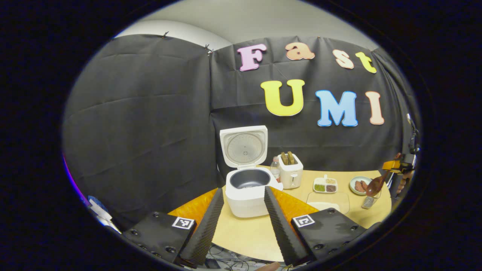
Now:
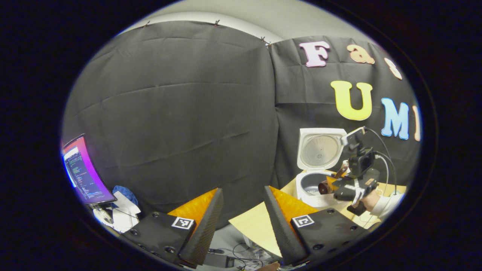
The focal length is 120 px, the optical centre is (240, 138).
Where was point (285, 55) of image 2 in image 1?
[223, 62]
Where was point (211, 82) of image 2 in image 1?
[148, 95]
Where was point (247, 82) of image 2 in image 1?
[181, 92]
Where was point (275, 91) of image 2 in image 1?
[210, 97]
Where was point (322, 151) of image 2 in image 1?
[246, 148]
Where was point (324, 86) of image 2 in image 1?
[254, 88]
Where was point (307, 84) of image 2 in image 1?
[239, 88]
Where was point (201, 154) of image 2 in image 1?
[144, 161]
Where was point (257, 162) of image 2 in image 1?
[198, 165]
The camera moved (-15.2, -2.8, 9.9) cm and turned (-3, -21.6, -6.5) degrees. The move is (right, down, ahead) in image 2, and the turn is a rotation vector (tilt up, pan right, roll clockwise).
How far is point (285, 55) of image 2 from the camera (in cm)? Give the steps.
In image 1: (223, 62)
Lens distortion: too large to triangulate
Estimated depth ≈ 88.0 cm
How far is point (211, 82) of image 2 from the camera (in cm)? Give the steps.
In image 1: (148, 95)
Lens distortion: too large to triangulate
Estimated depth ≈ 67.7 cm
